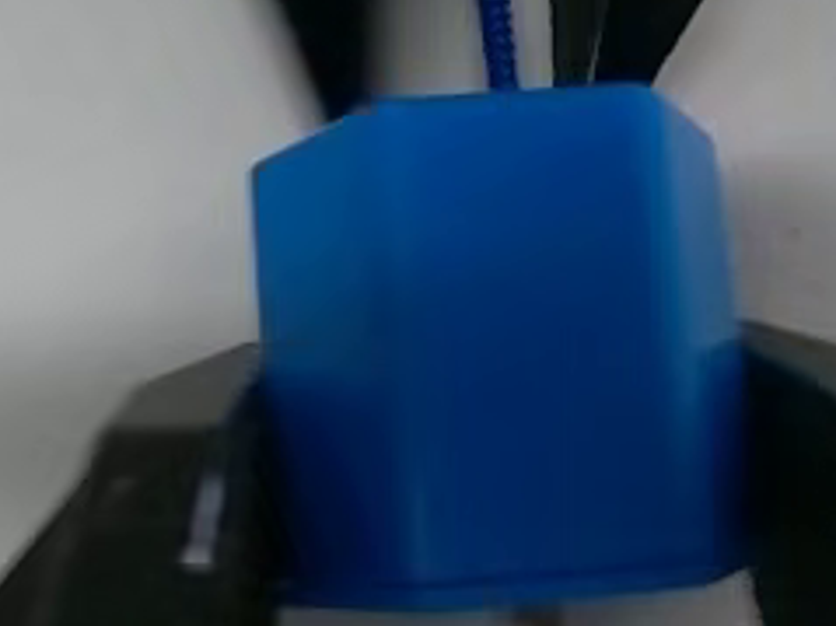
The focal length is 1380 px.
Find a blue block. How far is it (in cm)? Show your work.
Pixel: (491, 274)
Edge pixels: (484, 97), (517, 603)
Apparent span = √((517 - 484)² + (603 - 97)²) = 507 px
True span ≈ 3.0 cm
Distance = focal length · true span / apparent span = 1380 · 3.0 / 507 = 8.2 cm
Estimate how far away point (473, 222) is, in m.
0.08
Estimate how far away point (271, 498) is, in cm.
8.6
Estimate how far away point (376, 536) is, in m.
0.08
